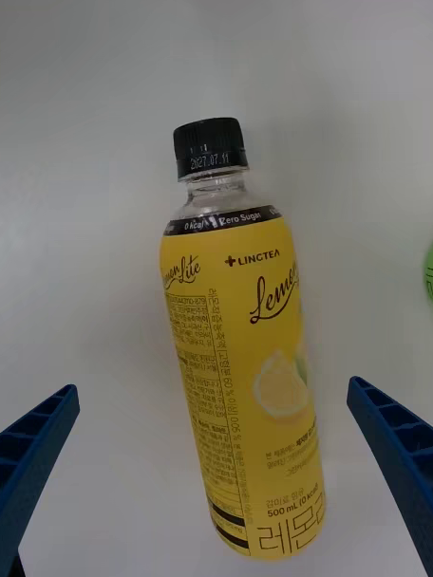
Query: Report the depth value at the yellow plastic bottle near 240,377.
A. 15.7 cm
B. 24.3 cm
Result: A. 15.7 cm
Query: Can you tell how far the spot at pixel 118,558 is from the camera?
A. 14.7 cm
B. 24.6 cm
Result: B. 24.6 cm
Query: How far is the spot at pixel 60,352 from where the picture was taken?
A. 21.2 cm
B. 30.8 cm
Result: A. 21.2 cm
Query: Report the depth value at the spot at pixel 378,270.
A. 22.1 cm
B. 13.6 cm
C. 36.0 cm
D. 58.6 cm
Result: A. 22.1 cm
